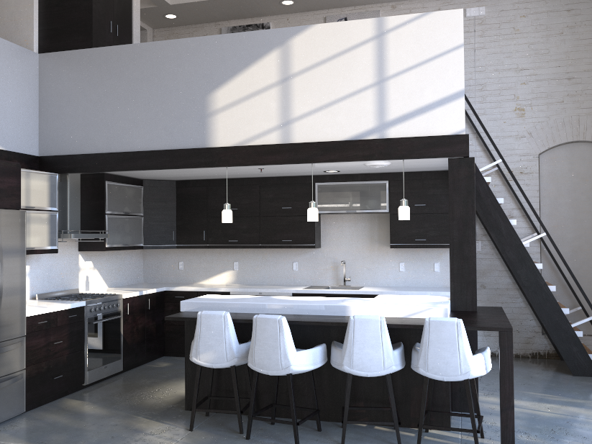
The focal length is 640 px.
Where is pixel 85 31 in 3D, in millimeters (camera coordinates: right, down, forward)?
(-2210, -2006, 6620)

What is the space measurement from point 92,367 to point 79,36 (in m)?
3.46

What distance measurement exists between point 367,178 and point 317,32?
7.66 feet

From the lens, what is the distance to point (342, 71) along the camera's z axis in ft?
19.3

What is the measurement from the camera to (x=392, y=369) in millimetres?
4649

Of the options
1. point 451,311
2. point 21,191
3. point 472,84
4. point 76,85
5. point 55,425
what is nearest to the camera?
point 55,425

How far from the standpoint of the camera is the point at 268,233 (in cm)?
811

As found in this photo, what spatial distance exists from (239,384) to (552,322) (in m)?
3.64

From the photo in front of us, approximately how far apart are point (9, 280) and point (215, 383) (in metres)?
1.94

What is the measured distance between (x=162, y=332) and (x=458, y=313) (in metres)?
4.08

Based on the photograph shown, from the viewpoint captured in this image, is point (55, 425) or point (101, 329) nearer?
point (55, 425)

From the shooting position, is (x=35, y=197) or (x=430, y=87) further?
(x=35, y=197)

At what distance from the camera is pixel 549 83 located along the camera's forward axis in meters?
7.99

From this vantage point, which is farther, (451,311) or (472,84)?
(472,84)

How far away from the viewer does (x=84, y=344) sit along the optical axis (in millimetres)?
6348

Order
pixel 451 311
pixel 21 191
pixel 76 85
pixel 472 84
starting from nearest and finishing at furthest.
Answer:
pixel 451 311 → pixel 21 191 → pixel 76 85 → pixel 472 84

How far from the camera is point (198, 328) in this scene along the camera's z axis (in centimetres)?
499

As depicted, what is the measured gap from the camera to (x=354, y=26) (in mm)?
5855

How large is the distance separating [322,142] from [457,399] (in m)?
2.55

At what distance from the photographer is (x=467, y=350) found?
4.50 meters

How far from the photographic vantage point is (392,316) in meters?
5.15

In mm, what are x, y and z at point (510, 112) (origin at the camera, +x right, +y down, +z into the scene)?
(2680, -1369, 8100)

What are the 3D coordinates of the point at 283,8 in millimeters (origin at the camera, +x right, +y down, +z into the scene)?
(-177, -2893, 8628)
